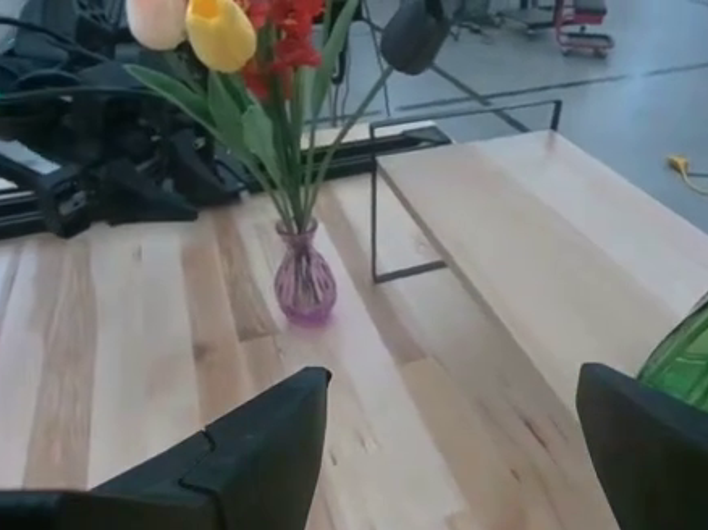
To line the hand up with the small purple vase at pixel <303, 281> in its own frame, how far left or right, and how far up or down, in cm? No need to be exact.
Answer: left 11 cm and down 11 cm
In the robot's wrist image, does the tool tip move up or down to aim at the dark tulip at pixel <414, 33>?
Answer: up
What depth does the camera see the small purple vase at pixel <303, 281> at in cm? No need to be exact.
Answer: 50 cm
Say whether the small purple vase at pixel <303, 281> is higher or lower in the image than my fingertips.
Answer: higher
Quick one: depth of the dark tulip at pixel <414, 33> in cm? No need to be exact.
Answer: 30 cm
